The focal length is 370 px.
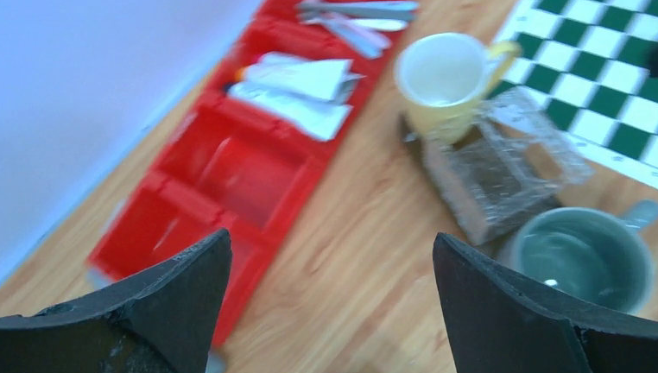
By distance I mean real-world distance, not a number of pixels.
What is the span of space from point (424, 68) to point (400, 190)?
0.465 ft

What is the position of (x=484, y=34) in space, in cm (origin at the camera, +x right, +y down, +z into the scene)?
(20.5, -19.9, 48.9)

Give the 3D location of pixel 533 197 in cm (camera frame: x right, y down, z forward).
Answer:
(16.7, 0.9, 30.1)

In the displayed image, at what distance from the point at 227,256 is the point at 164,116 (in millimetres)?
516

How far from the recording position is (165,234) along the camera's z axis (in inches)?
19.59

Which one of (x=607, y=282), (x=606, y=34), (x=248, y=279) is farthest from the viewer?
(x=606, y=34)

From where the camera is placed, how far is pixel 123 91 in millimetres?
542

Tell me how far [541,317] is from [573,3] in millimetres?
546

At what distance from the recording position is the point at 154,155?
0.562 m

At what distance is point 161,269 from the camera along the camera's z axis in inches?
4.03

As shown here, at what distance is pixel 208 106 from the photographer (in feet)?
1.529

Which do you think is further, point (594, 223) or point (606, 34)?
point (606, 34)

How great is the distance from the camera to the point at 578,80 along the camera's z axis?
0.433m

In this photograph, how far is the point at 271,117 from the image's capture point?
0.431 meters

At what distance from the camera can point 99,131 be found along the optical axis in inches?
21.67

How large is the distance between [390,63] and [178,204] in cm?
32.8

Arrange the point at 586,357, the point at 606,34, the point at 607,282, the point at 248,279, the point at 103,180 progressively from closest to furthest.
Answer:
the point at 586,357, the point at 607,282, the point at 248,279, the point at 606,34, the point at 103,180

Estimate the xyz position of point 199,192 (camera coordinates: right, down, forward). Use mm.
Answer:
(-176, 8, 512)

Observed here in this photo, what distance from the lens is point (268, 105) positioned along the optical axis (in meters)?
0.446

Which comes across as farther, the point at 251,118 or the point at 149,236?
the point at 149,236

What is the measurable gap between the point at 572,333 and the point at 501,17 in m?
0.530

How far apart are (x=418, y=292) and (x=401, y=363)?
0.074 metres

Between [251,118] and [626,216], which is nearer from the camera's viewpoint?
[626,216]
